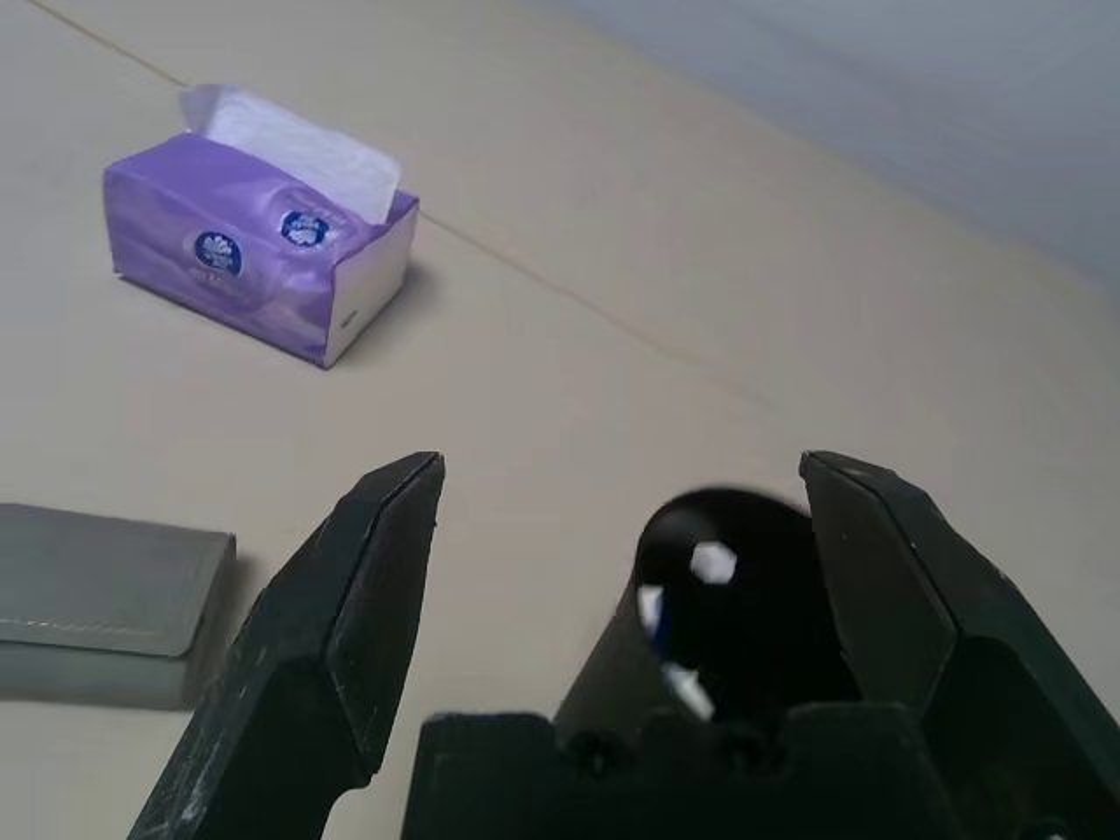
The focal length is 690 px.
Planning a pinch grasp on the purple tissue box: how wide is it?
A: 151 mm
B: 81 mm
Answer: B
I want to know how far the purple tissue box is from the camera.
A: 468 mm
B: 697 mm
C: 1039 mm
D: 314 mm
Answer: D
